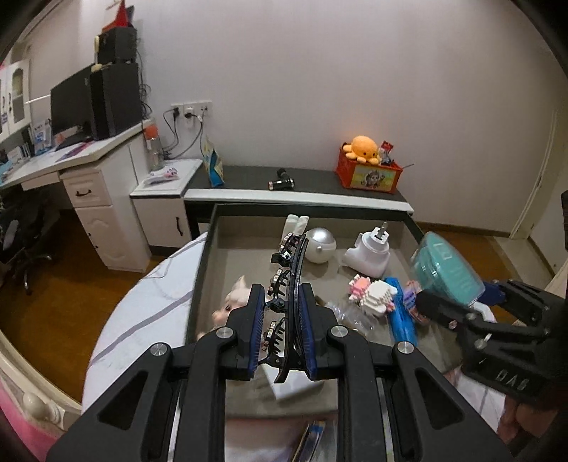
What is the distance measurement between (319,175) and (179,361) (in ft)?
3.996

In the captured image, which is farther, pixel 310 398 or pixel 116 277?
pixel 116 277

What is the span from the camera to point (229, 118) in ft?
3.428

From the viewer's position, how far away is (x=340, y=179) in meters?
1.178

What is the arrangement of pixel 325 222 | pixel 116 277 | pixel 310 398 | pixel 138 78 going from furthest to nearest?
1. pixel 116 277
2. pixel 138 78
3. pixel 325 222
4. pixel 310 398

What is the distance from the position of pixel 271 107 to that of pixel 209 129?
35.7 cm

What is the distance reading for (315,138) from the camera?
113.4cm

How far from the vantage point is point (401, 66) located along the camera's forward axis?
0.812 metres

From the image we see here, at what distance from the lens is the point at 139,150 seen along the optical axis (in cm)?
91.6

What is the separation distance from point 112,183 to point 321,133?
1095 millimetres

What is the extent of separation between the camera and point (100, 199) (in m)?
0.723

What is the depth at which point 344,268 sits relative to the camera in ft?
0.894

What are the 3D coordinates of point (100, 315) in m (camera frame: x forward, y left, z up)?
(0.810, 0.944, -0.430)

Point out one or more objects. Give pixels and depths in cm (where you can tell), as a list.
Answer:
- low dark bench (302,185): 107.9 cm
- dark-rimmed tray (202,270): 20.1 cm
- orange toy crate (369,174): 104.6 cm
- silver ball (320,247): 24.7 cm
- white desk (78,156)
- black hair clip card (289,284): 12.1 cm

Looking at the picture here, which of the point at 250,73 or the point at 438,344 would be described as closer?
the point at 438,344

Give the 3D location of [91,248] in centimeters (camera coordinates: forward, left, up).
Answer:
(113.5, 134.1, -10.1)

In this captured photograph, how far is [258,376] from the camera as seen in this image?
0.166m

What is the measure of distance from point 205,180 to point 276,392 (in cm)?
107.6
